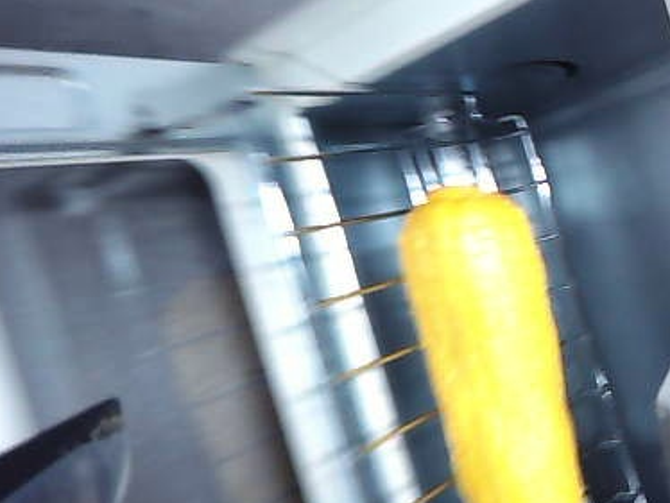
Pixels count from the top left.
[request] Suppose the corn gets flicked horizontally so it leaves the picture as soon as possible. Does it go right or left?
[reply] Right.
[request] What sign is the corn's horizontal offset from centre if rightward counts as positive, negative or positive?
[reply] Positive.
